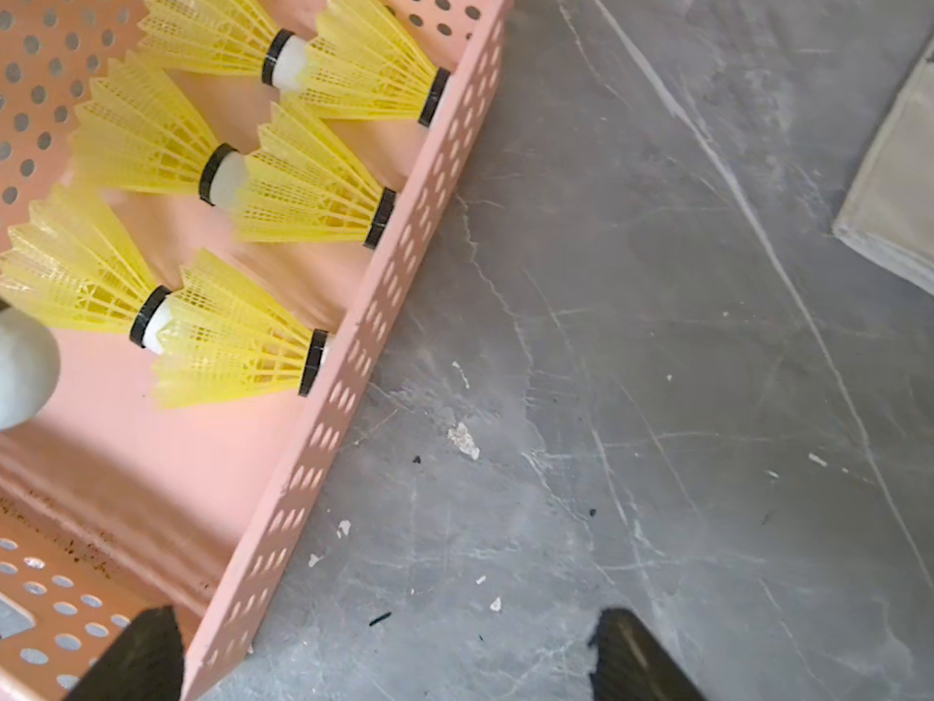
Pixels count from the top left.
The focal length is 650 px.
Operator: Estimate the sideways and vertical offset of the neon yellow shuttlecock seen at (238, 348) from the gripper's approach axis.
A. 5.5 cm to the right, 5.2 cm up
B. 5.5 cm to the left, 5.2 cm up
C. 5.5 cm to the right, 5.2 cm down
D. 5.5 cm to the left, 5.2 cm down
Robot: D
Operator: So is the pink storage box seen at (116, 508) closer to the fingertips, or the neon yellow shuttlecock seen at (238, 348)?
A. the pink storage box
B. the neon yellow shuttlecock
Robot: B
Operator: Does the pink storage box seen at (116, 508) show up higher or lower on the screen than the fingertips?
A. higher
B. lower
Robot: A
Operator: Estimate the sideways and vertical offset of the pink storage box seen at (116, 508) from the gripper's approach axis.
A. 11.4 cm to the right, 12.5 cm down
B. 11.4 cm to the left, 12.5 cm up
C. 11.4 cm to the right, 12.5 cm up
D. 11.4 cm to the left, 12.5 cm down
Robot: D
